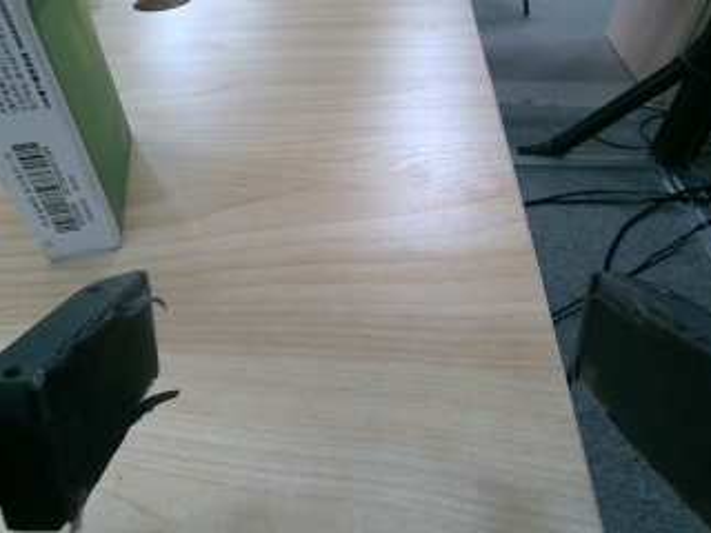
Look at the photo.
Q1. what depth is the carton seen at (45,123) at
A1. 5.7 in

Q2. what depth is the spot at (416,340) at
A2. 5.8 in

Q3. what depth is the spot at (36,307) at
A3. 6.3 in

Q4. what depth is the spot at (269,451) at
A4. 4.9 in

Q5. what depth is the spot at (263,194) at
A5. 7.9 in

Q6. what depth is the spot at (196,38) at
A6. 13.0 in

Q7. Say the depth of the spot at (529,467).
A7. 4.8 in

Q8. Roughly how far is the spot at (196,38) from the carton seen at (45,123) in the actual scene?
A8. 8.7 in

